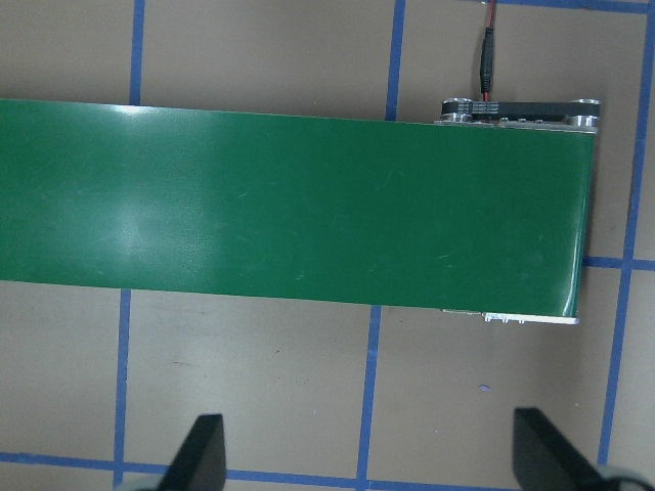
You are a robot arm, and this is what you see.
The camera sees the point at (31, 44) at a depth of 44.1 centimeters.
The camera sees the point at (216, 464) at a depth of 13.5 centimeters.
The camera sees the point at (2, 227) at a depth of 38.5 centimeters.
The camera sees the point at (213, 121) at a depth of 38.1 centimeters.
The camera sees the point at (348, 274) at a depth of 39.2 centimeters.
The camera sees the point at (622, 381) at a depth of 46.8 centimeters.
